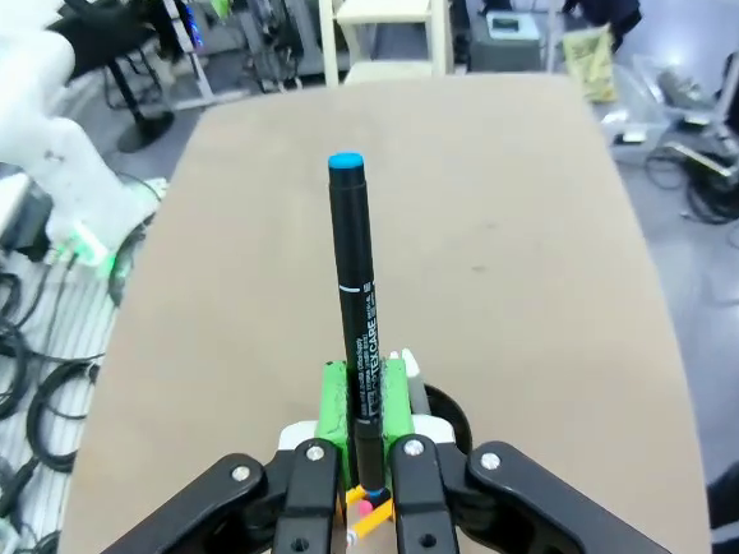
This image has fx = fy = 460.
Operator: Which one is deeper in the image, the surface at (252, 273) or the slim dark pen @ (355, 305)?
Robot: surface at (252, 273)
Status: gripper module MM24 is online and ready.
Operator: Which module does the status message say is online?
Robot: MM24
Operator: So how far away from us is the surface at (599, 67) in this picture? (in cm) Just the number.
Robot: 174.2
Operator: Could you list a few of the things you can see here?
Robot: Marker, gripper, table, cables, white chair
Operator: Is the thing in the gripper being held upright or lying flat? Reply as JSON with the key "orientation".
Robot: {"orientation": "upright"}
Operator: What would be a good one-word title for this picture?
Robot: Grasp
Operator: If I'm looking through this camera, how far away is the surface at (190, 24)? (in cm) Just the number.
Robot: 211.3
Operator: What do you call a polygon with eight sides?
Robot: An octagon
